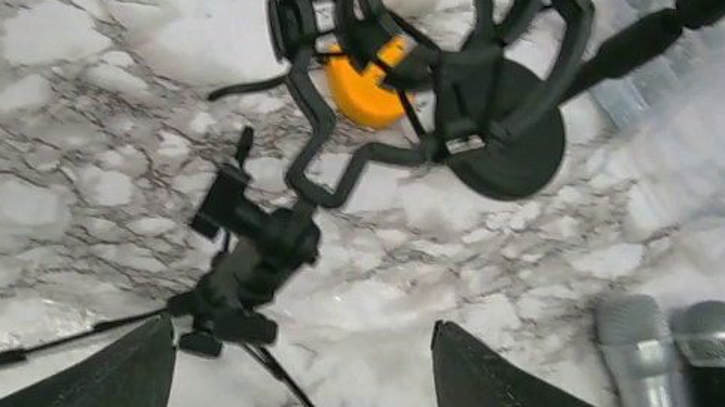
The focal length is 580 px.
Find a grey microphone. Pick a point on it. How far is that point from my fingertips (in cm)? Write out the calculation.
Where the fingertips would meet: pixel (302, 336), depth ≈ 14.9 cm
Grey microphone: pixel (636, 343), depth ≈ 39.7 cm
Ahead = object depth - fingertip depth = 39.7 - 14.9 = 24.8 cm
Right of the fingertips ≈ 21.8 cm
Down from the fingertips ≈ 3.7 cm
Distance = √(ahead² + right² + down²) = √(24.8² + 21.8² + 3.7²) = 33.2 cm
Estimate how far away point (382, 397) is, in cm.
36.9
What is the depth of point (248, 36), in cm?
38.1
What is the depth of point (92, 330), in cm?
31.7
